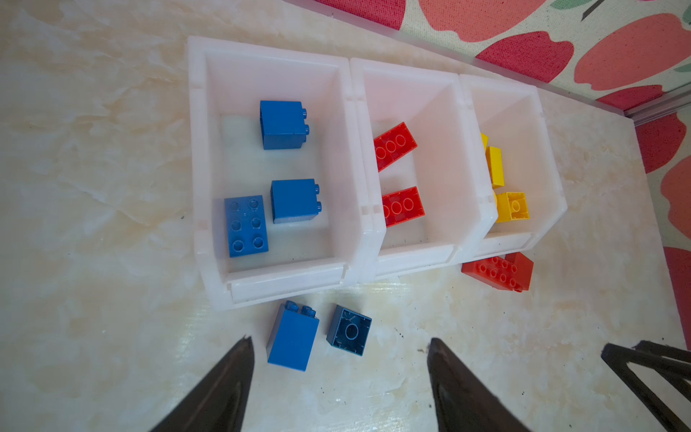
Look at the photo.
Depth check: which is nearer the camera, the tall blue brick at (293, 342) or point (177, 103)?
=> tall blue brick at (293, 342)
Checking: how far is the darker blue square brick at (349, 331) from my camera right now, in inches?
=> 8.9
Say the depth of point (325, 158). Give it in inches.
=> 9.8
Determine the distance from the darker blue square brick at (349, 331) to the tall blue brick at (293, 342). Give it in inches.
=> 2.2
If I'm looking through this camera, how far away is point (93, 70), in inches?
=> 8.3
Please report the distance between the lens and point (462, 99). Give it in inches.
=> 9.3
